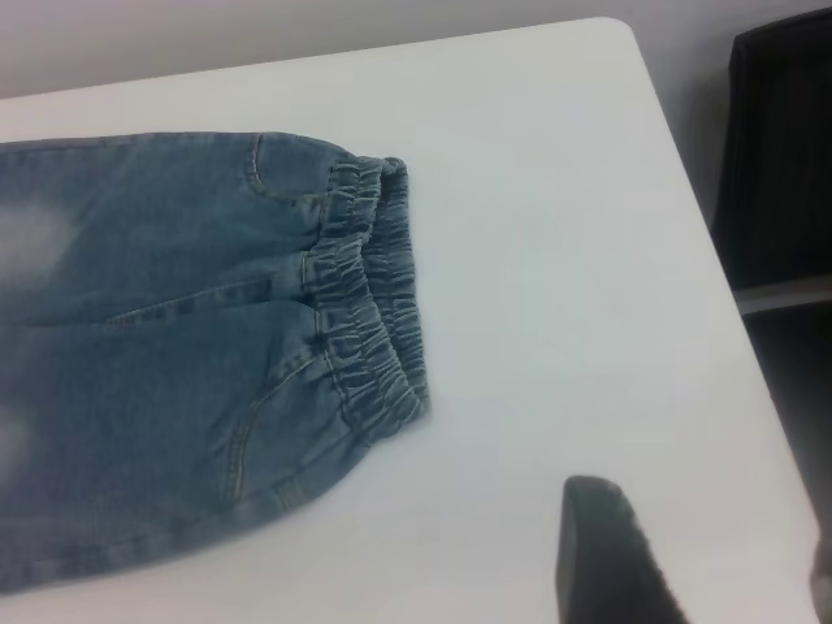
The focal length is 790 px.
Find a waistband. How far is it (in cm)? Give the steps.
Position in the image: (371, 306)
Edges: (315, 302), (413, 293)
Apparent span = sqrt((413 - 315)**2 + (302 - 293)**2) = 98 px
Real span ~ 6.8 cm
Distance from the camera = focal length * real span / apparent span = 790 * 6.8 / 98 = 54.8 cm
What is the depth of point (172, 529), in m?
0.462
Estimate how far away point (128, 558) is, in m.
0.455
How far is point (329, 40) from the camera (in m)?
0.749
